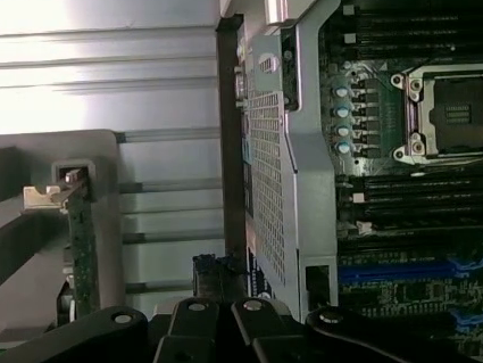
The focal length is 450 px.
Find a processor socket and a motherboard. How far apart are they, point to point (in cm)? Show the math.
Processor socket: at (459, 105), depth ~ 33.5 cm
Motherboard: at (441, 85), depth ~ 33.4 cm
Gap across the image ~ 2.0 cm
Depth gap = 33.5 - 33.4 = 0.1 cm
Total distance = sqrt(gap across the image**2 + depth gap**2) = sqrt(2.0**2 + 0.1**2) = 2.0 cm
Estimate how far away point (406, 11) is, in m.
0.33
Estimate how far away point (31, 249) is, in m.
0.32
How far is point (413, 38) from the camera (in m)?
0.33
